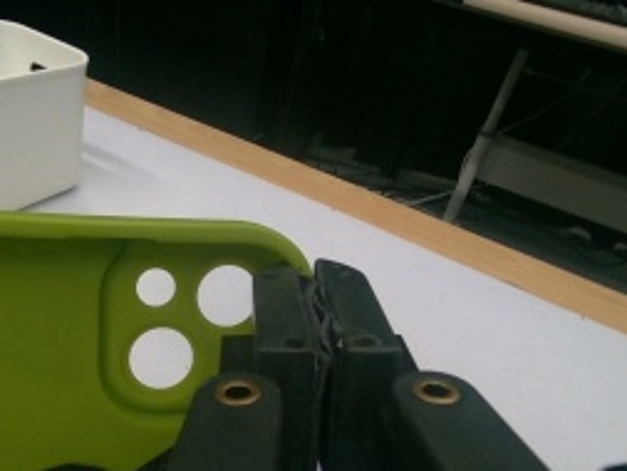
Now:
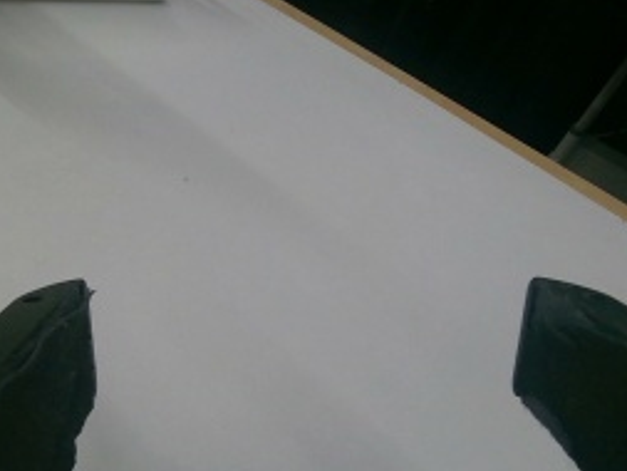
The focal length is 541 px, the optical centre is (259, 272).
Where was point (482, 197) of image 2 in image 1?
[450, 350]
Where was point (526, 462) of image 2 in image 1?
out of view
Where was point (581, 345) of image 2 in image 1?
on the gripper
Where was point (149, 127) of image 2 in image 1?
hidden
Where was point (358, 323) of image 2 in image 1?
out of view
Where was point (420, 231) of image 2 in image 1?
hidden
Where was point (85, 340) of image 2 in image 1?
on the gripper
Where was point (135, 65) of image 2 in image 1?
hidden
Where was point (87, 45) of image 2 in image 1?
hidden
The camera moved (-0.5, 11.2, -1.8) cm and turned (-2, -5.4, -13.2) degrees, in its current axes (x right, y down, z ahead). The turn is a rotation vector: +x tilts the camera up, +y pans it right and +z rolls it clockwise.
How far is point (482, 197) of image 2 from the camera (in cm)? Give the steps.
In image 1: (450, 350)
Lens distortion: small
Without the rotation = (450, 350) rotated by (2, 5.4, 13.2) degrees = (486, 382)
Shift in y = 382 − 197 = 185 px
Pixels from centre = 382 − 272 = 110 px
Depth = (focal length × move down − pixels from centre × move ahead) / shift = (541 × 11.2 − 110 × (-1.8)) / 185 = (6059.2 − (-198)) / 185 = 6257.2 / 185 = 33.8 cm
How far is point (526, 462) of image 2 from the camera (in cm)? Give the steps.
In image 1: out of view, so can't triangulate
Estimated depth ≈ 18.9 cm
